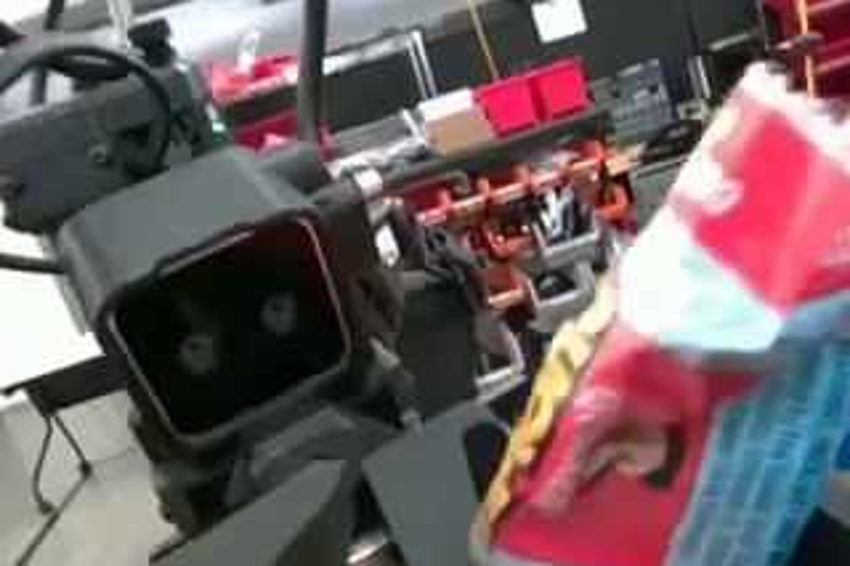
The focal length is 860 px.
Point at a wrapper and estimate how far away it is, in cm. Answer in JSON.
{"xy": [699, 383], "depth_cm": 7.7}
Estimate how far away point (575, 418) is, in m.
0.084
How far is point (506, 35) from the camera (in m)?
4.522
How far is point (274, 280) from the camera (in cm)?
17.6
